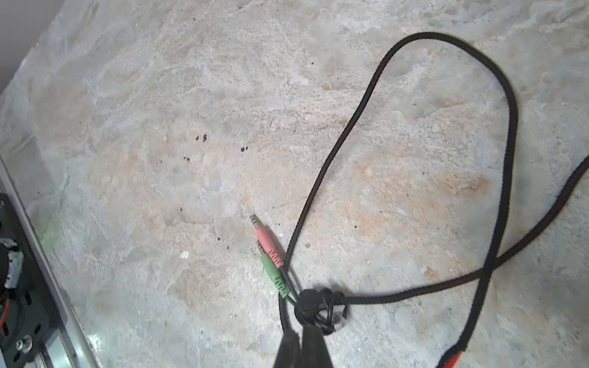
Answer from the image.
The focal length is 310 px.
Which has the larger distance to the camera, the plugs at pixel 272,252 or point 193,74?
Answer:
Depth comparison of the plugs at pixel 272,252 and point 193,74: the farther is point 193,74.
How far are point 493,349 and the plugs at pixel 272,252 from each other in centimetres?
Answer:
The 3D distance between point 493,349 and the plugs at pixel 272,252 comes to 15.3 centimetres.
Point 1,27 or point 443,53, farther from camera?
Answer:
Of point 1,27 and point 443,53, the one sitting further away is point 1,27.
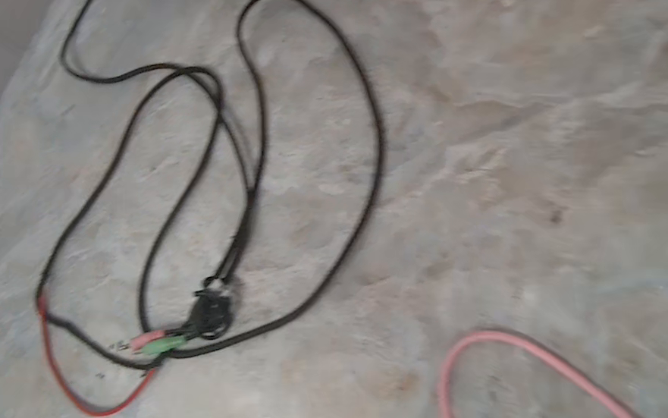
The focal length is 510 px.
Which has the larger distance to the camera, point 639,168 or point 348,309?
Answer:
Depth comparison of point 639,168 and point 348,309: the farther is point 348,309.
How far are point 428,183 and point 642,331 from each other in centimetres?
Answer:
The 3D distance between point 428,183 and point 642,331 comes to 12.9 centimetres.
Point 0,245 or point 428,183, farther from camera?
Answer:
Of point 0,245 and point 428,183, the one sitting further away is point 0,245.
